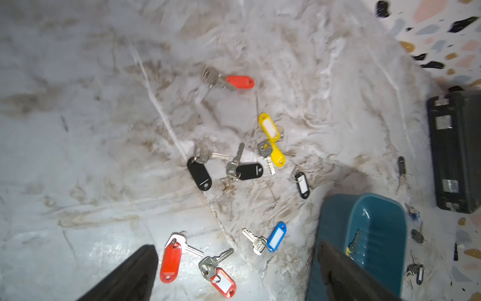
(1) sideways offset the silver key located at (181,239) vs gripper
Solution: Close to 0.076 m left.
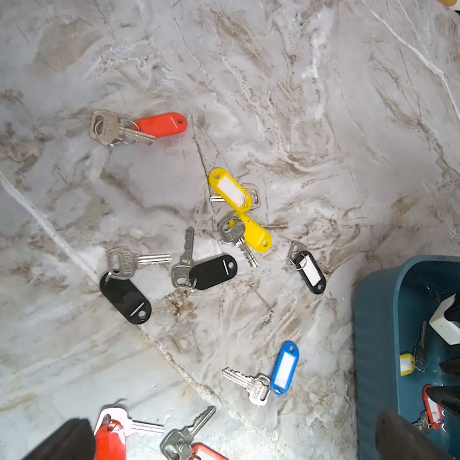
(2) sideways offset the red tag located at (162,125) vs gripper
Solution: Close to 0.065 m left.
